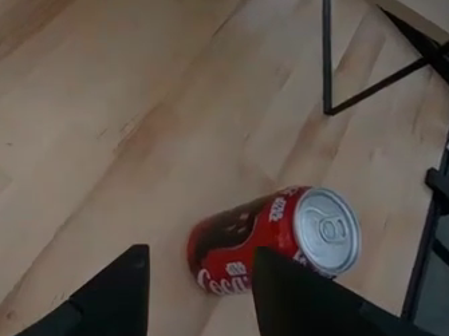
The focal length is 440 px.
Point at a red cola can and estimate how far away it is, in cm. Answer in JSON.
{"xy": [299, 221], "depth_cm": 25.7}
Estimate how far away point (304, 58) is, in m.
0.49
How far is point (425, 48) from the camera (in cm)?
61.2
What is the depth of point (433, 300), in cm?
176.2
